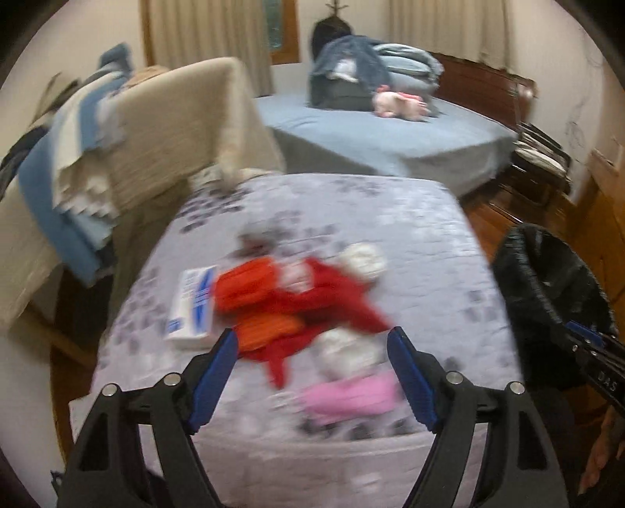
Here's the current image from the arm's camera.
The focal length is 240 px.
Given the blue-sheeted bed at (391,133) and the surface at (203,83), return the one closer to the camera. The surface at (203,83).
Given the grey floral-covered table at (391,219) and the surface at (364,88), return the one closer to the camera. The grey floral-covered table at (391,219).
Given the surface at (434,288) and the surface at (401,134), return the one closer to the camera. The surface at (434,288).
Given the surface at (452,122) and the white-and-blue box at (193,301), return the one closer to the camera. The white-and-blue box at (193,301).
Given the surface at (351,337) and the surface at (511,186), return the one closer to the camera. The surface at (351,337).
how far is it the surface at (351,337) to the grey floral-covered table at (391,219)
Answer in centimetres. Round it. 24 cm.
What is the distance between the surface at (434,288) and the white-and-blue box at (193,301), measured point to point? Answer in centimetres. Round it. 31 cm.
